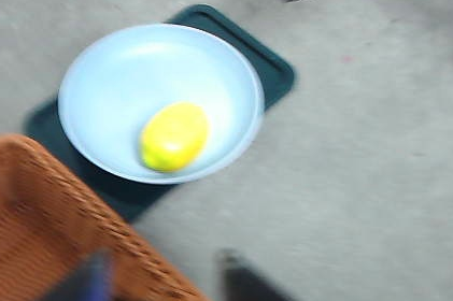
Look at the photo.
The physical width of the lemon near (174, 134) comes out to 7 centimetres.
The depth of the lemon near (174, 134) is 44 centimetres.
